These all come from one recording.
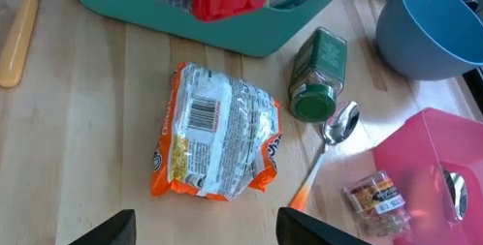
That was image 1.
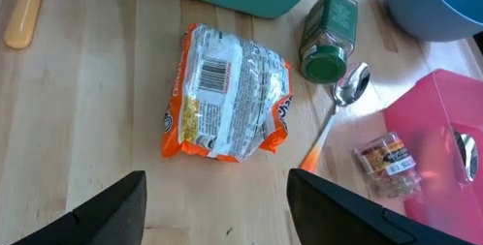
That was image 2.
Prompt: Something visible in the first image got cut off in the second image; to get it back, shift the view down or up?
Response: Up

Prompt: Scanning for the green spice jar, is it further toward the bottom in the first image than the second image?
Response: Yes

